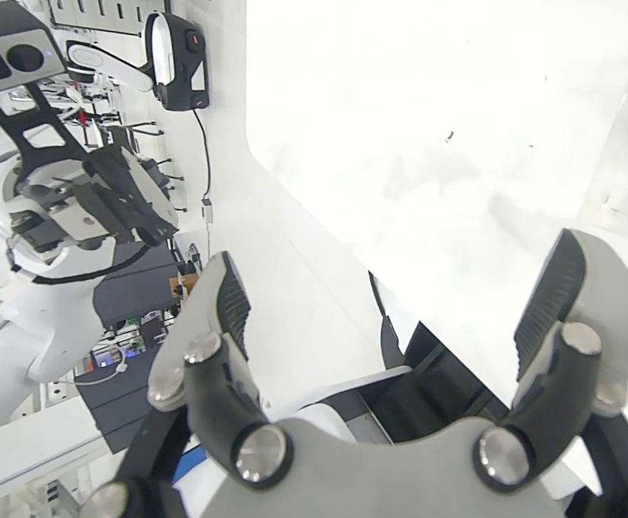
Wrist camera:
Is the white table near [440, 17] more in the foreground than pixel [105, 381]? Yes.
